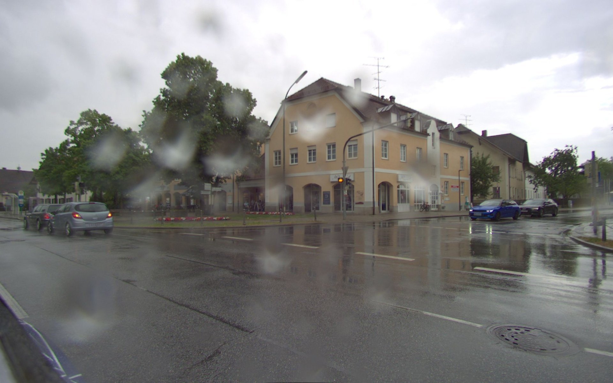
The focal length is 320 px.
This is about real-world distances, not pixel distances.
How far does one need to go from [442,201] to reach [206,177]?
25.5 metres

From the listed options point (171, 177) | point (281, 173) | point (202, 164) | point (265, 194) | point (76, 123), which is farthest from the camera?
point (76, 123)

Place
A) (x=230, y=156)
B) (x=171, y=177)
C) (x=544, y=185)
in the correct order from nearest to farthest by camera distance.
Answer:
(x=171, y=177) < (x=230, y=156) < (x=544, y=185)

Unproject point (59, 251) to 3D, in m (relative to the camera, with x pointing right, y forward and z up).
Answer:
(-6.91, 9.09, -1.70)

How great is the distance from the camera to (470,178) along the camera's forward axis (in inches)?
1612

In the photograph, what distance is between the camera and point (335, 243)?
96.2 ft

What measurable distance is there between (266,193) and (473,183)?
1085 inches

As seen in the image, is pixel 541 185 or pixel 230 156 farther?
pixel 541 185

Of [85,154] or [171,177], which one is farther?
[85,154]

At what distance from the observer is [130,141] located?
130ft

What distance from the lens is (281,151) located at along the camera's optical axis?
33677 millimetres

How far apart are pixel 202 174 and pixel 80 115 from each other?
113ft

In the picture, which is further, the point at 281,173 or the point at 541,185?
the point at 541,185

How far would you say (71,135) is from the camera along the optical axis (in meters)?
44.9

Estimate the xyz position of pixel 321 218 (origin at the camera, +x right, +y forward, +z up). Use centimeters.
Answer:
(159, 2509, -213)

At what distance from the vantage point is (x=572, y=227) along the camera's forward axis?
18092 millimetres

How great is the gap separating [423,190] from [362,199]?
9334mm

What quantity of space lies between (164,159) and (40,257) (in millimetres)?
16738

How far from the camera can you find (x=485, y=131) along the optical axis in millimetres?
63210

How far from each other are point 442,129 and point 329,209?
18762 millimetres

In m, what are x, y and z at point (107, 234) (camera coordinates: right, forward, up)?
(-8.28, 13.54, -1.82)

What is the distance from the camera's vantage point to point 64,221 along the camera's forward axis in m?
13.4

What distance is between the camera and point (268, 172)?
3471 cm
